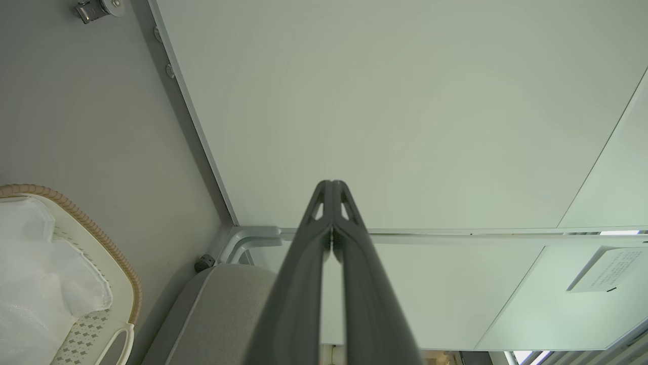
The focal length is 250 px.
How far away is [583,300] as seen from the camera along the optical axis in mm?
1017

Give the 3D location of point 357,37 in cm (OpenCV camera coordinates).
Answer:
(7.2, -30.2, 54.0)

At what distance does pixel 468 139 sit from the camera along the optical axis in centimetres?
65.1

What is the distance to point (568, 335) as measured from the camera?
1.22 m

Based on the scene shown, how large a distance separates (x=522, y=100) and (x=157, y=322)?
3.515 ft

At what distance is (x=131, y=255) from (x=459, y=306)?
1.28 m

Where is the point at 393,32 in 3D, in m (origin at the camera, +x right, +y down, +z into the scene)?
(0.149, -0.307, 0.525)

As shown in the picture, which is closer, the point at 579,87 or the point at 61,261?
the point at 61,261

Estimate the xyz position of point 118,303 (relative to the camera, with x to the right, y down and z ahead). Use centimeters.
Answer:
(-34.6, 21.7, 39.6)

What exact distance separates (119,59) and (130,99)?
0.285 ft

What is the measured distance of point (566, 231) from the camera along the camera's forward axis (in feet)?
2.66

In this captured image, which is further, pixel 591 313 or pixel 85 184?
pixel 591 313

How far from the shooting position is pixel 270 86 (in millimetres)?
618

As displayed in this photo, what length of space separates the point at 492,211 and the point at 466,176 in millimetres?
188

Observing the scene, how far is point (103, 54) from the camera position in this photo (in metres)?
0.49

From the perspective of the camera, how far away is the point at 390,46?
21.36 inches

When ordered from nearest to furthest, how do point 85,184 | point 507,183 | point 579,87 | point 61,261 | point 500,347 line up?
point 61,261 < point 85,184 < point 579,87 < point 507,183 < point 500,347

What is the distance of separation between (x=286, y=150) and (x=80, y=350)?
574 mm

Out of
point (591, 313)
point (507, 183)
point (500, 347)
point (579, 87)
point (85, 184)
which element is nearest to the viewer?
point (85, 184)

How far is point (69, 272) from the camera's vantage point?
1.198 ft

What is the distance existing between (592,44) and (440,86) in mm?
314

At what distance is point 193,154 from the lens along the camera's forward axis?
0.80 meters

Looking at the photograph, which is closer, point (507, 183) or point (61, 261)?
point (61, 261)
